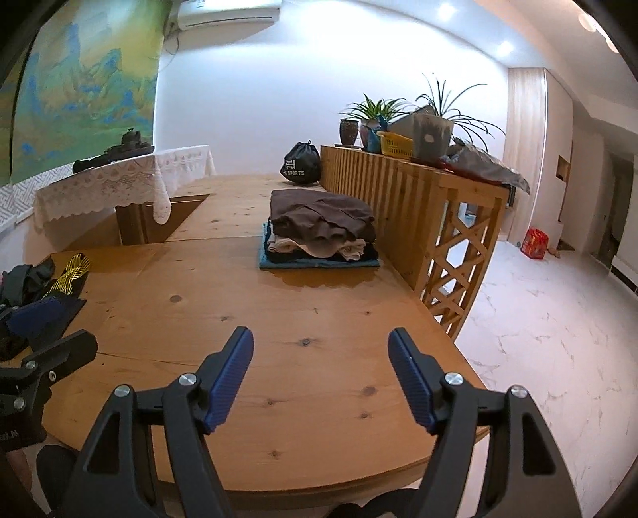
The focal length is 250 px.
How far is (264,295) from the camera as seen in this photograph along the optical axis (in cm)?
51.2

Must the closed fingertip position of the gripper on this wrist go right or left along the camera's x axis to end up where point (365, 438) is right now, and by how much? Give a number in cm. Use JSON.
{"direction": "right", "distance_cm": 6.2}

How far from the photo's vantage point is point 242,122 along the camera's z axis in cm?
157.4

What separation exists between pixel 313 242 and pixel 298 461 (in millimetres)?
457

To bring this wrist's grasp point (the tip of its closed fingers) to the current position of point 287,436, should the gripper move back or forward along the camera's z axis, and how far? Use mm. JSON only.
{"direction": "forward", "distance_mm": 140}

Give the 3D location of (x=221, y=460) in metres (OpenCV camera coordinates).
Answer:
(-0.125, 0.249, 0.223)

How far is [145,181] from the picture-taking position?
1.915 feet

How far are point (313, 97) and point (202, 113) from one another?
863mm

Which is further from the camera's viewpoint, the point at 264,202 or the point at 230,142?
the point at 230,142

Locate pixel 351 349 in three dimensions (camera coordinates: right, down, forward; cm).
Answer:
(5.7, 14.2, 40.5)

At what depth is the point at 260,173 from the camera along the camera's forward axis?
5.951ft

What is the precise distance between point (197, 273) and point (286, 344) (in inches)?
12.44

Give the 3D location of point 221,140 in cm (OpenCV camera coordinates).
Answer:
(-75.4, -97.7, 161.5)

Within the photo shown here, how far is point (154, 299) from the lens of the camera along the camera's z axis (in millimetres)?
459

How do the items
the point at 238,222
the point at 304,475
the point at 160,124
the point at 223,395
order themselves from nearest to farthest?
the point at 223,395, the point at 304,475, the point at 238,222, the point at 160,124

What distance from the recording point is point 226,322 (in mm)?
434

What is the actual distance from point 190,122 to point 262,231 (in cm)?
145.9

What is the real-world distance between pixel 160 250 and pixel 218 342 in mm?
461

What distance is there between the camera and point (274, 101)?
1527 mm

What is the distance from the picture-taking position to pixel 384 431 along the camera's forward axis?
0.911ft

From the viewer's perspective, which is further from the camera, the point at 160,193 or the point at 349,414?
the point at 160,193

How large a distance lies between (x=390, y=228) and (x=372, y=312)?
0.290 meters

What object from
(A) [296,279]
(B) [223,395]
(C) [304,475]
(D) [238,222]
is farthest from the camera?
(D) [238,222]

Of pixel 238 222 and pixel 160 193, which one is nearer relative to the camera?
pixel 160 193

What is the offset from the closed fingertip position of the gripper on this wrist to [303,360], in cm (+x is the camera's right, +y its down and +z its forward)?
(-2.6, 11.4, 25.0)

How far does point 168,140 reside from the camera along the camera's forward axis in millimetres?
1510

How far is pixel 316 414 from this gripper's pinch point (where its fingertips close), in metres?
0.239
